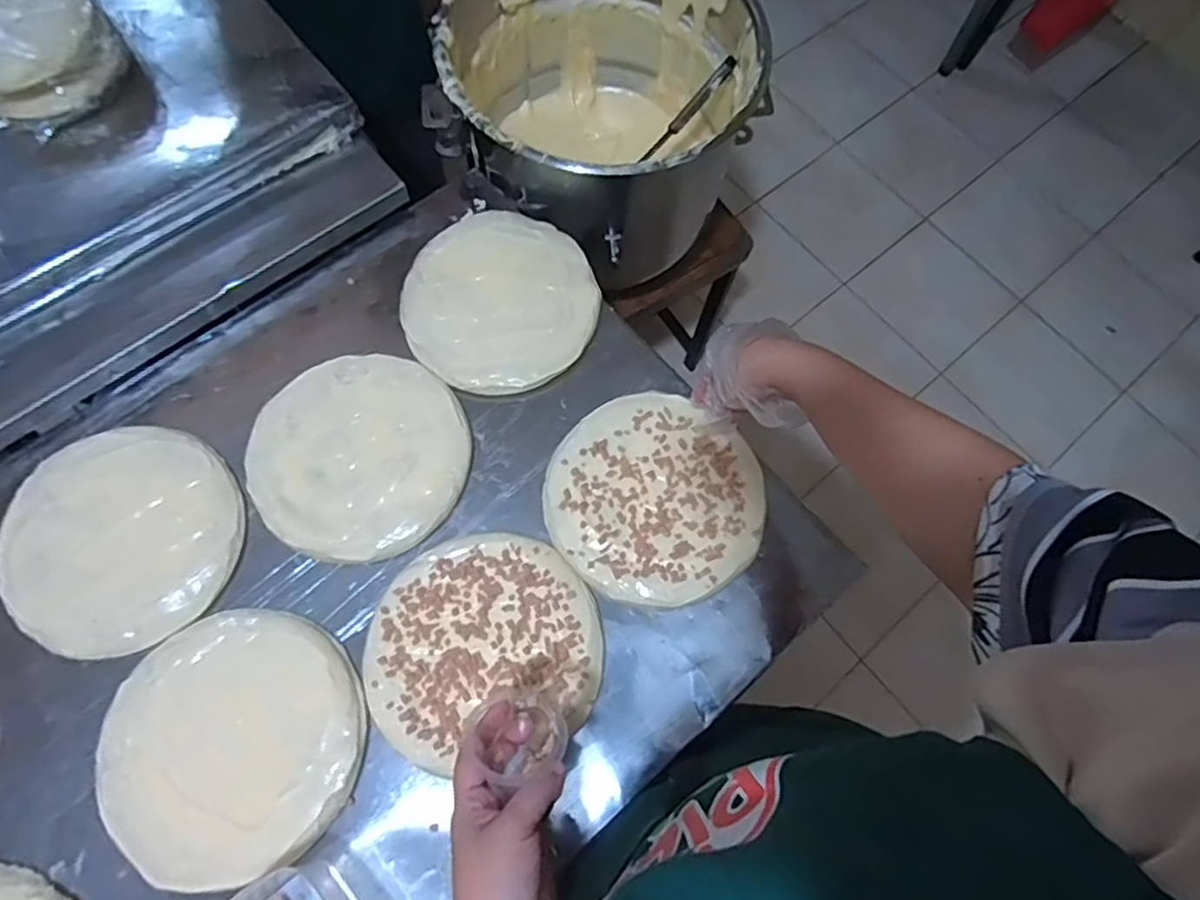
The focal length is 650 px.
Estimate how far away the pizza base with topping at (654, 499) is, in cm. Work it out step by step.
Edge pixels: (541, 499), (766, 499)
Real size ~ 20.8 cm
Size in pixels = 766 - 541 = 225 px
Distance = focal length * real size / size in pixels = 650 * 20.8 / 225 = 60.1 cm
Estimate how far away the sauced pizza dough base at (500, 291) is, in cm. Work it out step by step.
Edge pixels: (399, 303), (601, 303)
Real size ~ 20.4 cm
Size in pixels = 601 - 399 = 202 px
Distance = focal length * real size / size in pixels = 650 * 20.4 / 202 = 65.6 cm
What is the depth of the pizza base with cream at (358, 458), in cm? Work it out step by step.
Edge pixels: (244, 458), (471, 458)
Real size ~ 21.5 cm
Size in pixels = 471 - 244 = 227 px
Distance = focal length * real size / size in pixels = 650 * 21.5 / 227 = 61.6 cm
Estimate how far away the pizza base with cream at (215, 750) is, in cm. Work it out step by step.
Edge pixels: (235, 608), (235, 889)
Real size ~ 22.5 cm
Size in pixels = 889 - 608 = 281 px
Distance = focal length * real size / size in pixels = 650 * 22.5 / 281 = 52.0 cm
